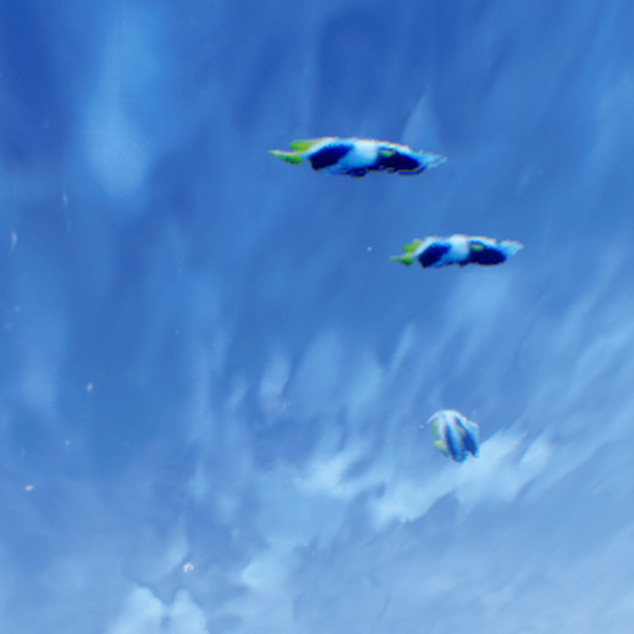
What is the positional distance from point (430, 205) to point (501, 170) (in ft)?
3.62

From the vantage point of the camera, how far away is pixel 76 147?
27.8ft

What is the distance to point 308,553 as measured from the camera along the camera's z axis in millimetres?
15640

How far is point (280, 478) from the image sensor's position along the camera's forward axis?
44.5 ft

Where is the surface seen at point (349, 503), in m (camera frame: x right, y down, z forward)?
(0.69, 4.20, 14.97)

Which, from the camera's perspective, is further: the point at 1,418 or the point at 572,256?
the point at 572,256

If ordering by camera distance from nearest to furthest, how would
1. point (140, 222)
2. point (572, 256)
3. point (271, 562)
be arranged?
point (140, 222) → point (572, 256) → point (271, 562)

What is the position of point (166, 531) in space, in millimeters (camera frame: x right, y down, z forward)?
(-3094, 4428, 13319)

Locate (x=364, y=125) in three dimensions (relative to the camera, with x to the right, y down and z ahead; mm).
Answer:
(525, -2345, 9819)

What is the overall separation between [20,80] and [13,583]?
966 centimetres

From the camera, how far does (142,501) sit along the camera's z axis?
12.5 meters

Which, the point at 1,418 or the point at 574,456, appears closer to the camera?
the point at 1,418

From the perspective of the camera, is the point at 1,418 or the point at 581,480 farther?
the point at 581,480

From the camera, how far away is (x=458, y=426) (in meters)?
7.45

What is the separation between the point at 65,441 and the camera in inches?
432

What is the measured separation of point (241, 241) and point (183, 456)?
4.35 metres

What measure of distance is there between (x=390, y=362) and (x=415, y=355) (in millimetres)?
495

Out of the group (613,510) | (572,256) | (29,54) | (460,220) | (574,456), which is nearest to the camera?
(29,54)

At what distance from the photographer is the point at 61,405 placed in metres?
10.5

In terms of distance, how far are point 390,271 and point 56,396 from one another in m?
5.60

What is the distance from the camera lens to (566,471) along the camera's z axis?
17.3 m

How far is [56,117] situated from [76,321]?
9.29ft

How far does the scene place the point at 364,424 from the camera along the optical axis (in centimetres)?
1348
